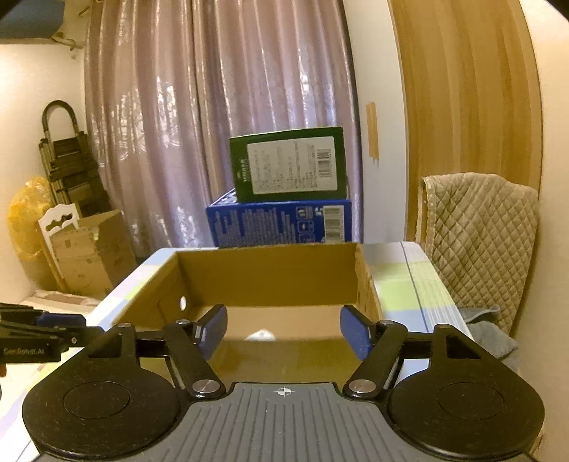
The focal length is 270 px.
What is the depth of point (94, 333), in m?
0.17
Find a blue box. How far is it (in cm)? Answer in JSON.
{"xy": [293, 222], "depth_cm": 48.2}
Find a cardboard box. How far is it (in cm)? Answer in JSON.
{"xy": [93, 255], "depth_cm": 101.5}
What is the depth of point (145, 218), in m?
1.70
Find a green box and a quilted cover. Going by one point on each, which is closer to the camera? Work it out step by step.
Green box: pixel (301, 164), depth ≈ 43.6 cm
Quilted cover: pixel (477, 238), depth ≈ 56.9 cm
Depths: 43.6 < 56.9
Closer to the camera: green box
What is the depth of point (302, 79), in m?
1.20
